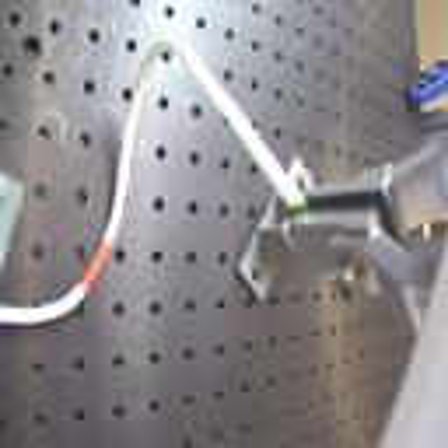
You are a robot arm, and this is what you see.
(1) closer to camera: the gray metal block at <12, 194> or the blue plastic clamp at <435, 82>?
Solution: gray metal block
